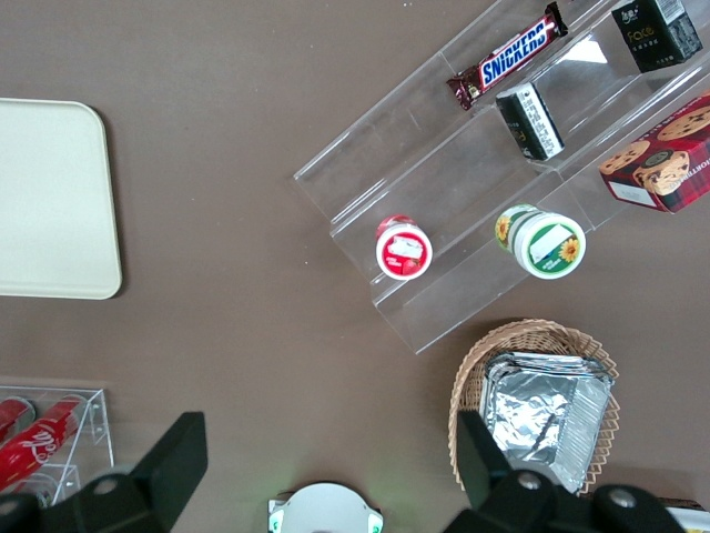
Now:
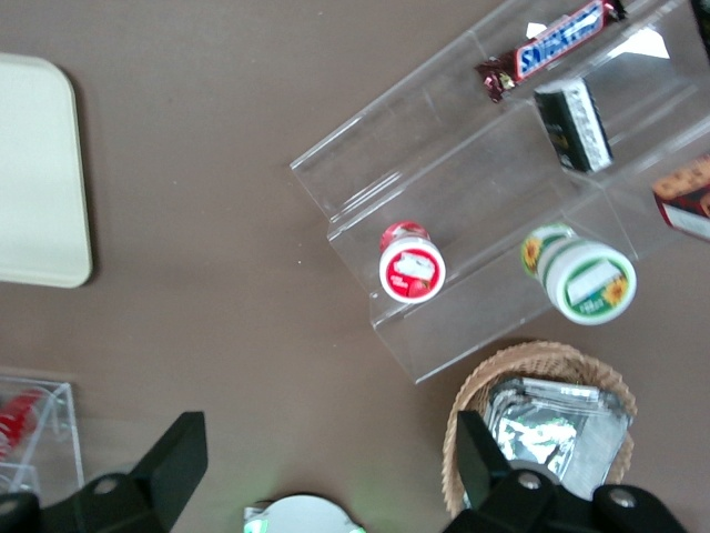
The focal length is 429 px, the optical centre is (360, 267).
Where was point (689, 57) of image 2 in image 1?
[622, 60]
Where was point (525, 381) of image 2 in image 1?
[515, 354]
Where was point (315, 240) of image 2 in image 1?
[319, 241]
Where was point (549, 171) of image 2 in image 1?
[516, 164]
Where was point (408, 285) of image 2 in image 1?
[402, 264]
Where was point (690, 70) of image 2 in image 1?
[625, 71]
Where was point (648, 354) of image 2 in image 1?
[626, 325]
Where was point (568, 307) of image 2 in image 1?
[532, 265]
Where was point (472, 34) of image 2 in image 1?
[441, 55]
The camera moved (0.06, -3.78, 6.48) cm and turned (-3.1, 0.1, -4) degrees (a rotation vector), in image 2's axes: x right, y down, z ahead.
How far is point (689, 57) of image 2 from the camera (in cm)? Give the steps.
Match in image 1: (622, 60)
Lens distortion: small
Corrected for the turn = (622, 60) rotated by (3.1, -0.1, 4) degrees = (643, 50)
Disparity in x = 643 - 689 = -46 px
Pixels from centre = 643 - 360 = 283 px
Depth = (focal length · move right - pixels from centre · move ahead) / disparity = (429 · 0.06 - 283 · 6.48) / (-46) = (25.74 - 1833.84) / (-46) = -1808.1 / (-46) = 39.3 cm
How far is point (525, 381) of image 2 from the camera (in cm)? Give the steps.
Match in image 1: (515, 354)
Lens distortion: small
Corrected for the turn = (515, 354) rotated by (3.1, -0.1, 4) degrees = (507, 340)
Disparity in y = 340 - 381 = -41 px
Pixels from centre = 340 - 267 = 73 px
Depth = (focal length · move down - pixels from centre · move ahead) / disparity = (429 · (-3.78) - 73 · 6.48) / (-41) = (-1621.62 - 473.04) / (-41) = -2094.66 / (-41) = 51.1 cm
